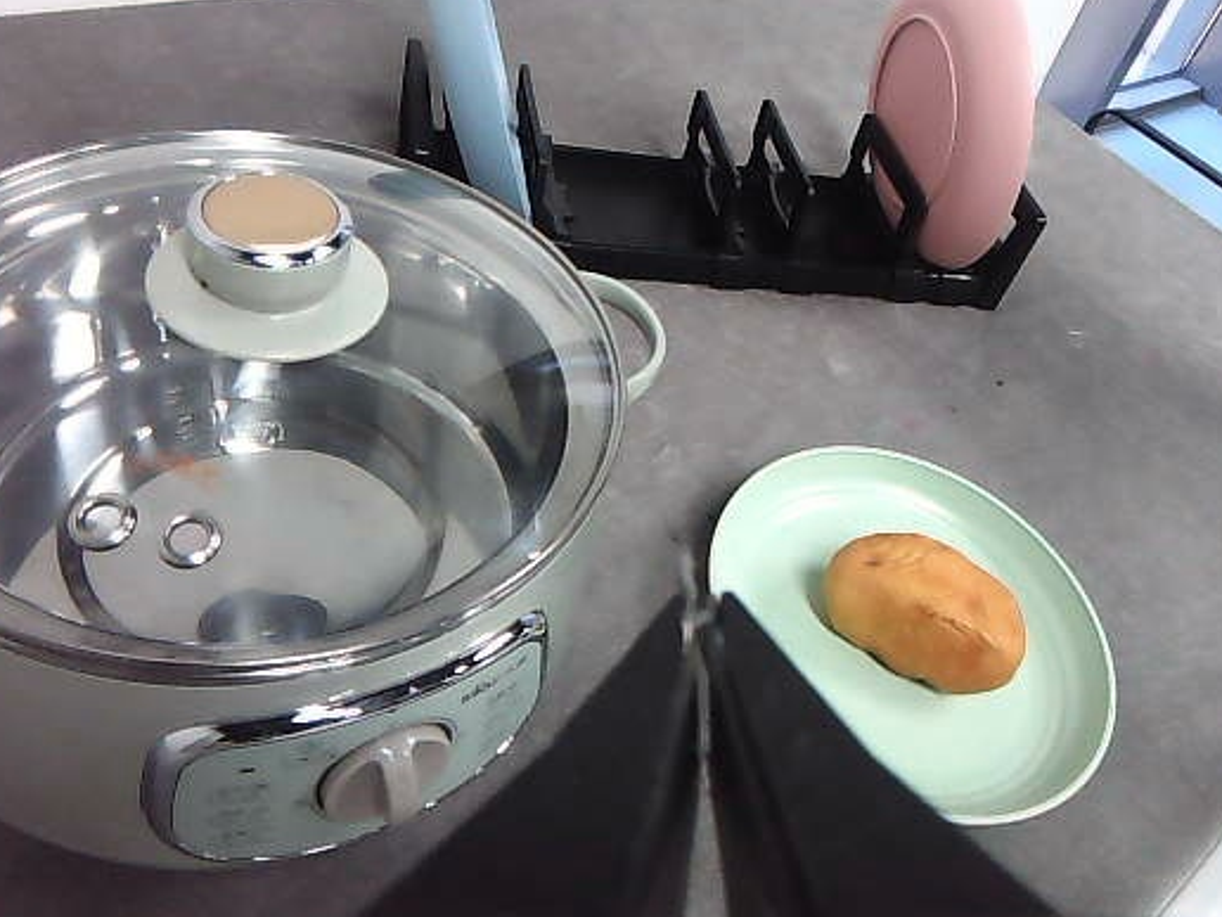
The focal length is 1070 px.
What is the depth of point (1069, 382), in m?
0.728
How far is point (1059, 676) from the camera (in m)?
0.541
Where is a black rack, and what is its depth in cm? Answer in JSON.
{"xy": [699, 219], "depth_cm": 73.3}
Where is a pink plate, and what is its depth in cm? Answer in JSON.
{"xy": [953, 81], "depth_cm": 64.1}
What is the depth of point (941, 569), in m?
0.495
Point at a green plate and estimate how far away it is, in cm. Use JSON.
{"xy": [1000, 757], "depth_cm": 49.4}
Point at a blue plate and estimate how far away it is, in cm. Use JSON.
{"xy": [462, 24], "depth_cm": 52.1}
